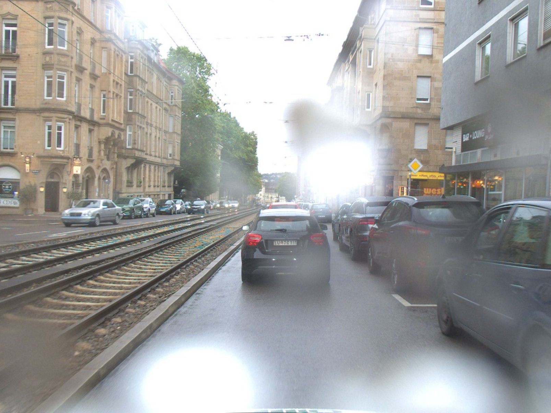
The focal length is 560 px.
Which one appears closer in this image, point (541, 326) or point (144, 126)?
point (541, 326)

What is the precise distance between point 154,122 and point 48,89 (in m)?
24.4

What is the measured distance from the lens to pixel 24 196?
39220mm

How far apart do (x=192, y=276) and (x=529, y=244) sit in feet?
26.7

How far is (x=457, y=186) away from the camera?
21.6 metres

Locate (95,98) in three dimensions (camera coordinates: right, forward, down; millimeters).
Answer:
(-15169, 46624, -8651)

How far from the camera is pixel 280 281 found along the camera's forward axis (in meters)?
10.4

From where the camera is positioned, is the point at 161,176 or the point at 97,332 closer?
the point at 97,332

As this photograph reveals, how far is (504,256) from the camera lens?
5.18 m

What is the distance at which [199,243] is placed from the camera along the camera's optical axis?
70.4ft

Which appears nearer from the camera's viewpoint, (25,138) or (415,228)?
(415,228)

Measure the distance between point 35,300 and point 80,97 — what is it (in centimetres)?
3820

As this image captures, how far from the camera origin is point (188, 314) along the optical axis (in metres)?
7.95

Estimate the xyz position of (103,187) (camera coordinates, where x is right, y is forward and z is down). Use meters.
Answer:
(-15.99, 51.32, -1.73)

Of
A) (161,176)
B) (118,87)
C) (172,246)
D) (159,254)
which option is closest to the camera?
(159,254)

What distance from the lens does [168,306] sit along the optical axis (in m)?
7.63

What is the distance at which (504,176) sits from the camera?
1716 cm

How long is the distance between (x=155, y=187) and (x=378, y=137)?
37605 mm

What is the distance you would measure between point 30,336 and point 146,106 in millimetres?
60960

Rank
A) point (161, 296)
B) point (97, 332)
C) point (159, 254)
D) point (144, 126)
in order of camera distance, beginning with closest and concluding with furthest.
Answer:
1. point (97, 332)
2. point (161, 296)
3. point (159, 254)
4. point (144, 126)

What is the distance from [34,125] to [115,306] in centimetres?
3589

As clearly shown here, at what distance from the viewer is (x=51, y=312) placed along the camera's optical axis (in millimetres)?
8128

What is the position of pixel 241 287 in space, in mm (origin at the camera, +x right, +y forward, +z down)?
(-635, 10449, 1460)
